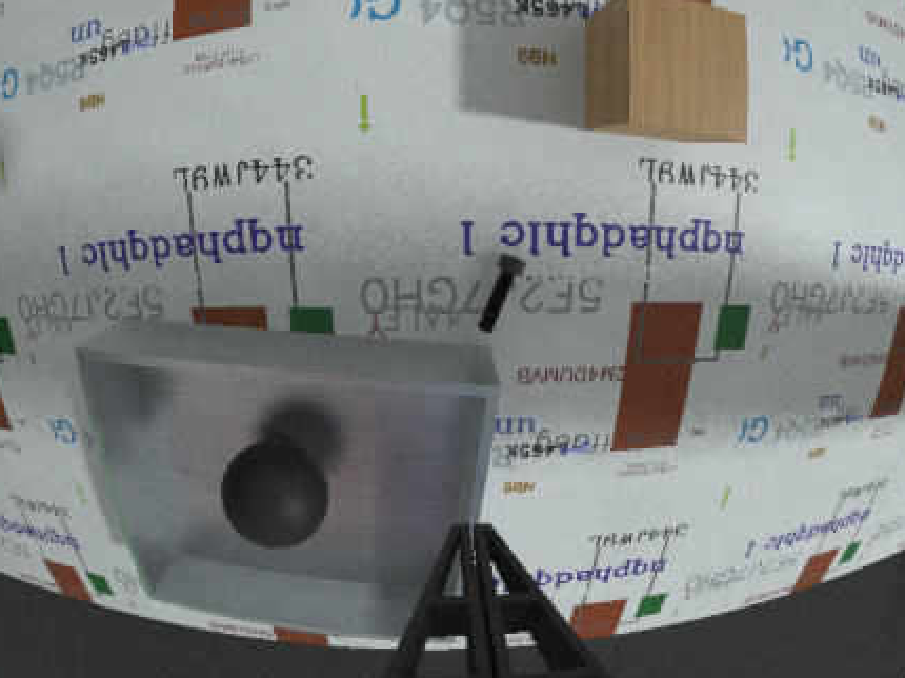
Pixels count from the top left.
Query: Estimate the vertical offset, in the end effector's frame, from the end-effector axis to the cube near (666, 70).
Result: up: 10.0 cm
Query: Is my hand nearer to the spot at pixel (108, 68) or to the bolt near (501, 289)?
Result: the bolt near (501, 289)
Query: What is the remaining forward travel for the fingers to reach the ball near (274, 493)?
Result: 5.7 cm
Query: How far should the hand move laterally to line up with the cube near (666, 70)?
Result: right: 5.8 cm
Query: Which one's closer to the fingers, the spot at pixel (455, 51) or the tray near (352, 434)?
Result: the tray near (352, 434)
Query: Tell me the along-axis distance from the gripper's tips to the cube near (666, 70).
Result: 5.4 cm
Query: Which direction, left or right, aligns the end effector with the ball near (274, 493)?
Result: left
